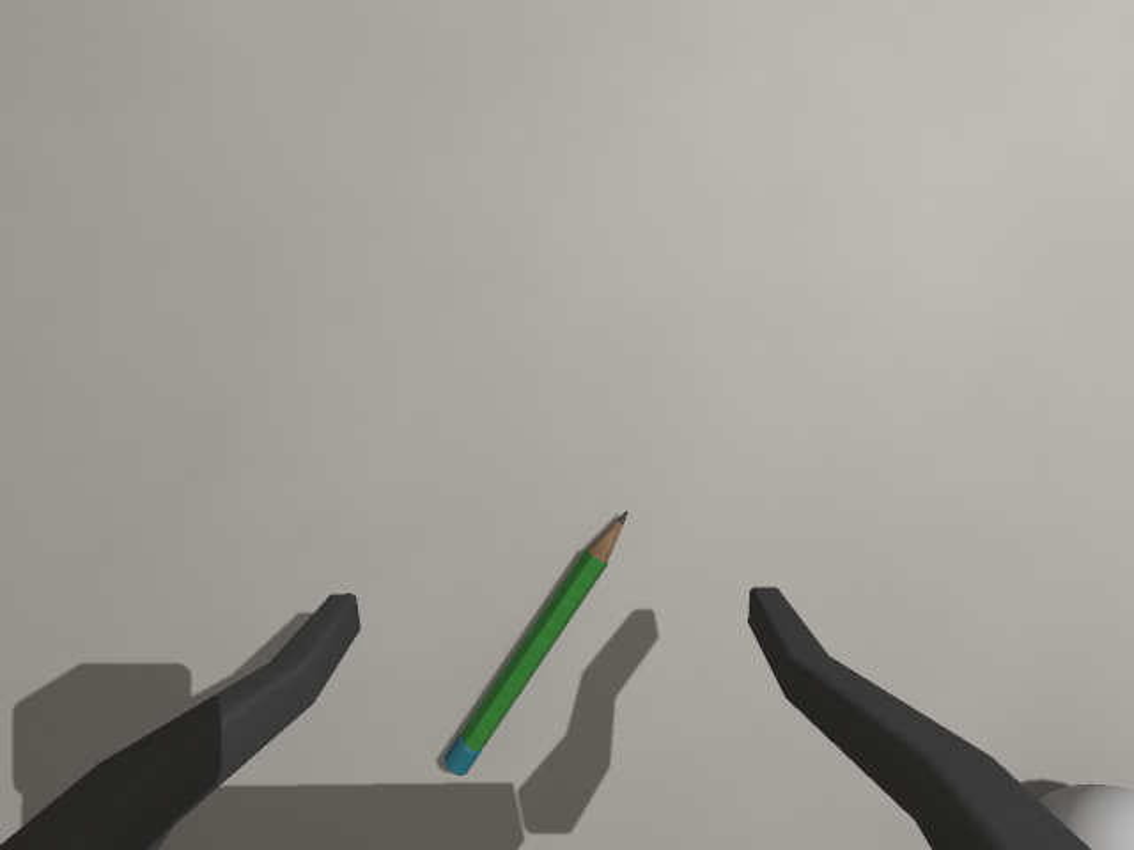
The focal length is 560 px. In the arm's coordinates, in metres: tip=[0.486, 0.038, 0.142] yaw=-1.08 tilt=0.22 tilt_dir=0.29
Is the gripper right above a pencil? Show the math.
Pencil: at (532, 650)
Spot straight below the gripper: (553, 565)
Gap right in the image ≈ -0.007 m
Gap up in the image ≈ -0.027 m
Image right, in the arm's axes = (cos(yaw), sin(yaw)) = (cos(-1.08), sin(-1.08)) = (0.471, -0.882)
Image up, in the arm's axes = (-sin(yaw), cos(yaw)) = (0.882, 0.471)
Move = gap right * image right + gap up * image up = -0.007 * (0.471, -0.882) + (-0.027) * (0.882, 0.471) = (-0.027, -0.007) m
New position = tip + move = (0.486, 0.038) + (-0.027, -0.007) = (0.459, 0.031) m
Distance to move = sqrt((-0.027)^2 + (-0.007)^2) = 0.028 m
Lined up (within 0.02 m)? 0.028 >= 0.02, so no
